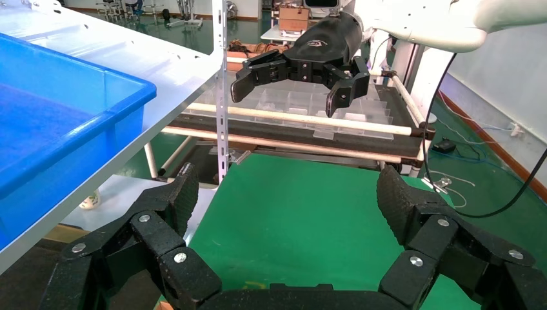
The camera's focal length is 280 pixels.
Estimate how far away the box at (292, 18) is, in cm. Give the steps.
Real size ~ 34.1 cm
Endpoints: (279, 18), (308, 19)
Size in the image = sqrt((308 - 279)**2 + (19 - 18)**2) = 29 px
Depth = focal length * real size / size in the image = 280 * 34.1 / 29 = 329.2 cm
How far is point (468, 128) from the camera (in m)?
2.899
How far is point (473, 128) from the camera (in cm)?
285.1
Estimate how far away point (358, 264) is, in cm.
53.6
